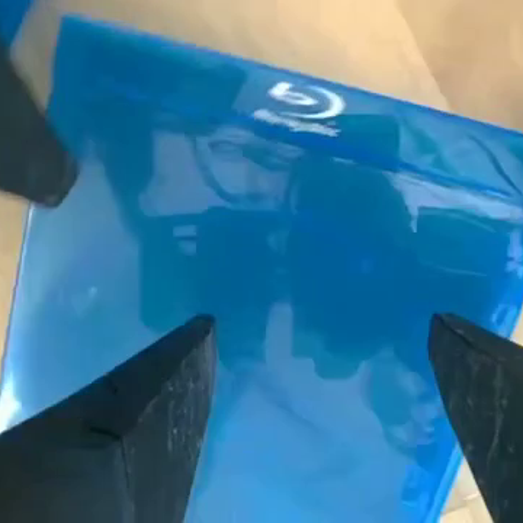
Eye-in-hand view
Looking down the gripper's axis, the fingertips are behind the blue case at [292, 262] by 24mm.
